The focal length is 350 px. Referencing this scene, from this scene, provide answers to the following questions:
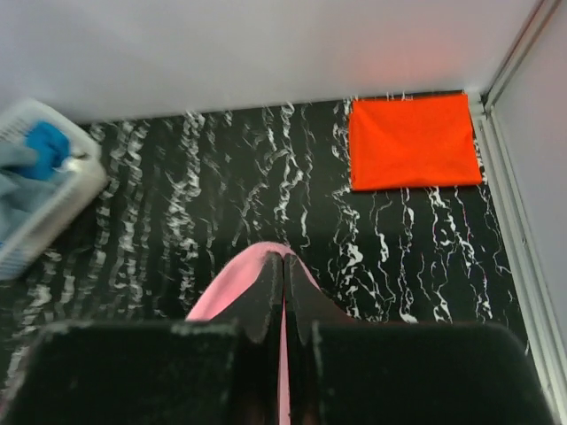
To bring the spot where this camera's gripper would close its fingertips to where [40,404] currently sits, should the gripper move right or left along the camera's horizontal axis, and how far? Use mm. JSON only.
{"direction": "left", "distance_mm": 19}

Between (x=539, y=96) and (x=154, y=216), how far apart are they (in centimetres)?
73.7

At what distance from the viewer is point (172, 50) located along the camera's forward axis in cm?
63.3

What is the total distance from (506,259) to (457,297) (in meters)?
0.110

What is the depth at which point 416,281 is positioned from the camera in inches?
23.34

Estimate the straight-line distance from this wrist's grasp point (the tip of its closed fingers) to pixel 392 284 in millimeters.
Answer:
492

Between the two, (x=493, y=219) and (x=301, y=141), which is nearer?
(x=493, y=219)

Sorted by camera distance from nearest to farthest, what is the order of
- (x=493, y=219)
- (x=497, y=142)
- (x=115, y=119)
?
(x=493, y=219)
(x=497, y=142)
(x=115, y=119)

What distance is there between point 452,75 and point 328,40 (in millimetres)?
275

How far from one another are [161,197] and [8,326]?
1.230ft

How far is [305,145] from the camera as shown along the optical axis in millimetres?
725

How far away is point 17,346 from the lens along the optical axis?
63.8 centimetres

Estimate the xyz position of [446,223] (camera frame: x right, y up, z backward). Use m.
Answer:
(0.287, -0.013, -0.624)

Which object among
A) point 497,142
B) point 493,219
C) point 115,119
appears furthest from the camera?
point 115,119

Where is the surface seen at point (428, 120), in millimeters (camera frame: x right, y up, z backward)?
(278, 188, -679)

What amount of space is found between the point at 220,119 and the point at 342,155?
11.37 inches

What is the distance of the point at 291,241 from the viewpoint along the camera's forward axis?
2.128 ft

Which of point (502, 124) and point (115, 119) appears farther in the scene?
point (115, 119)

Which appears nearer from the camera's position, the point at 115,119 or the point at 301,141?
the point at 301,141

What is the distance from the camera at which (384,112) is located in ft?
2.300

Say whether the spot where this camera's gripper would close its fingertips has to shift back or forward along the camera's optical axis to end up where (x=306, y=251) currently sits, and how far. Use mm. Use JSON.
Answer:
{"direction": "forward", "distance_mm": 488}

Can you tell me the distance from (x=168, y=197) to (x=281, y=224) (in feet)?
0.811

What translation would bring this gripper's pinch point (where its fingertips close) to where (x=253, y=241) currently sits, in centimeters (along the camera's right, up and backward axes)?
(-6.1, -2.8, -50.9)

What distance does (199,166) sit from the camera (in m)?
0.738

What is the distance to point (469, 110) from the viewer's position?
2.220 feet

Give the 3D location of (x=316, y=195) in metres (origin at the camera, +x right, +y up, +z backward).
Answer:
(0.058, 0.041, -0.678)

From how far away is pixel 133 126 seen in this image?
0.805m
